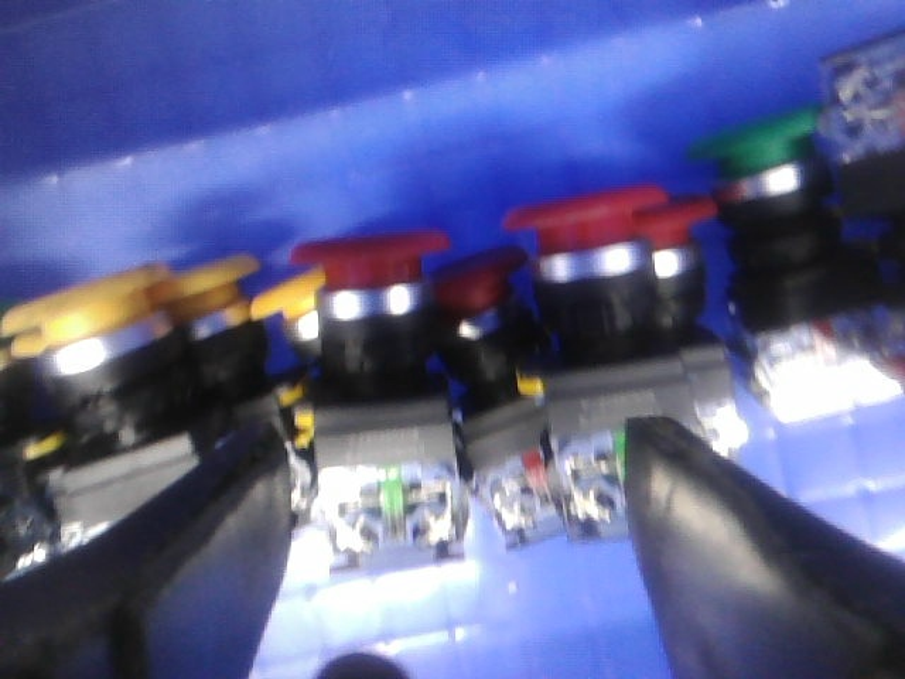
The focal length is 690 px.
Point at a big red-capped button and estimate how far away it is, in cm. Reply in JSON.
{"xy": [596, 219], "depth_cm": 15.3}
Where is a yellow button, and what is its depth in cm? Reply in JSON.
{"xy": [293, 297], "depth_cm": 18.3}
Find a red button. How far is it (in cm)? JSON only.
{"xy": [473, 283], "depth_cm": 17.9}
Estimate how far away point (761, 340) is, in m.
0.182
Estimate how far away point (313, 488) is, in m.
0.196
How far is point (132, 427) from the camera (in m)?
0.163
